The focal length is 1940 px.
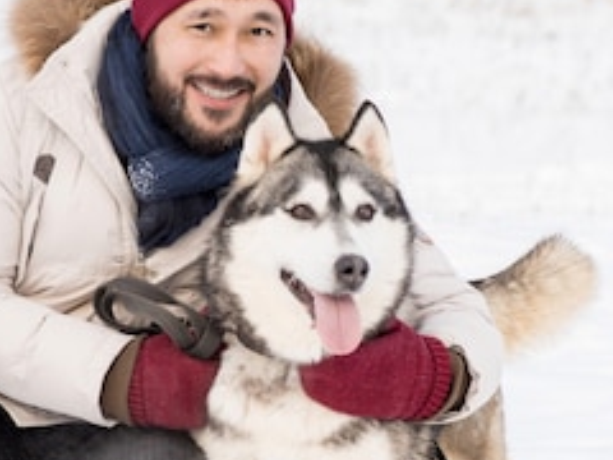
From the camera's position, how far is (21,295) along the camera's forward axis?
3.50 metres

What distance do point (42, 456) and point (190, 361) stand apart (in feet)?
1.36

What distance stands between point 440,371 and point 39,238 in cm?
77

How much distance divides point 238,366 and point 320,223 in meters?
0.29

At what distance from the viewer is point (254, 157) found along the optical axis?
3311 mm

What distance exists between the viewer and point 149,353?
3271 millimetres

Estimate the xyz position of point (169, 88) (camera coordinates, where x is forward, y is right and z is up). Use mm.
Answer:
(3422, -241, 249)

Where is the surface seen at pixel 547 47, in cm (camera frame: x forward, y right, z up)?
(1500, 186, 141)

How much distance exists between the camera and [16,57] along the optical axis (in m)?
3.55

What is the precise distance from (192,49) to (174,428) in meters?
0.66

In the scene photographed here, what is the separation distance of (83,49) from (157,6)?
0.52 ft

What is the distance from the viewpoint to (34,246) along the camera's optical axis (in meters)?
3.47

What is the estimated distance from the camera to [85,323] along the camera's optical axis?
10.9ft

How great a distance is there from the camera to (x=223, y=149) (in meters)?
3.47

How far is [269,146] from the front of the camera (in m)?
3.31

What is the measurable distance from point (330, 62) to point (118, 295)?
0.74 m

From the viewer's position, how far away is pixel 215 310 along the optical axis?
3.35m

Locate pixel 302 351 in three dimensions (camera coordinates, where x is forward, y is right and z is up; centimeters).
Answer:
(322, -1, -20)
